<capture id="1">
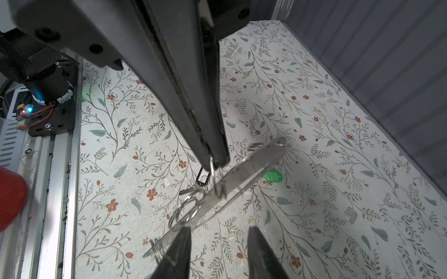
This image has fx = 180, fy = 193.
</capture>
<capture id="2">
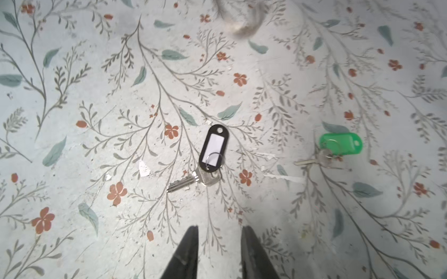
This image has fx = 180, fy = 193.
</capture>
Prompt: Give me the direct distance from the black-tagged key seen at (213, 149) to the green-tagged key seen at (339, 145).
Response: 133 mm.

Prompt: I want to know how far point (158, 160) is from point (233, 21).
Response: 189 mm.

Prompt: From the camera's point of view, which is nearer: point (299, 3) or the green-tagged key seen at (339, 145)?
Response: The green-tagged key seen at (339, 145).

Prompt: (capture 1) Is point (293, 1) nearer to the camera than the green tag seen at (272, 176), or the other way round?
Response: The green tag seen at (272, 176).

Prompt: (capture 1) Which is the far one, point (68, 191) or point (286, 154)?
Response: Point (286, 154).

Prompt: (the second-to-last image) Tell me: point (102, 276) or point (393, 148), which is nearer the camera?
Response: Point (102, 276).

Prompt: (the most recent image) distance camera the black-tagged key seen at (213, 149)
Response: 182 mm.

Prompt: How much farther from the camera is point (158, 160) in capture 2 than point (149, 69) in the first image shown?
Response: 113 mm.

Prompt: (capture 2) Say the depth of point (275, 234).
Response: 169 mm.

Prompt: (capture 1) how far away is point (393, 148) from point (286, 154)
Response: 298 mm.

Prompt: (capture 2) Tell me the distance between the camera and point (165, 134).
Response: 185 mm.

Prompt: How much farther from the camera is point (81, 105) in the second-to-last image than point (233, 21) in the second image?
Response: 161 mm.

